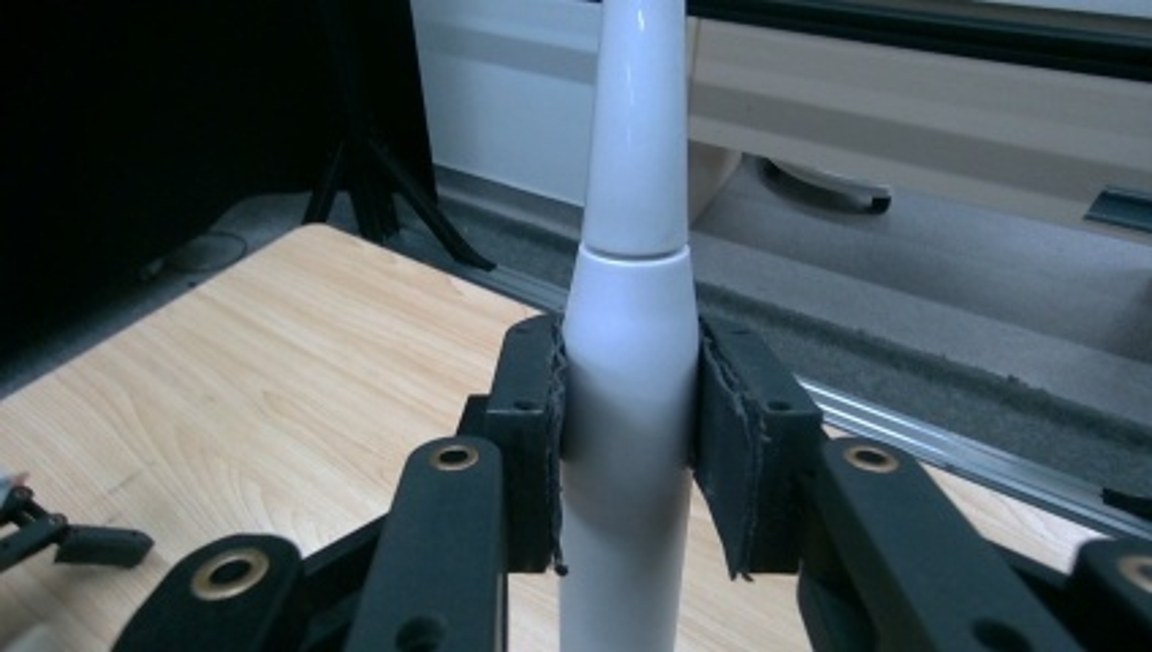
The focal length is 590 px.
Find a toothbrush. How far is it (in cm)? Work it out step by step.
Position in the image: (631, 408)
Edge pixels: (563, 324), (696, 327)
Apparent size = √((696 − 563)² + (327 − 324)²) = 133 px
Actual size ≈ 2.0 cm
Distance = focal length × actual size ÷ apparent size = 590 × 2.0 ÷ 133 = 8.9 cm
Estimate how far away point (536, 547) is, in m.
0.08
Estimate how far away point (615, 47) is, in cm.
7.8
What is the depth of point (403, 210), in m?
1.68
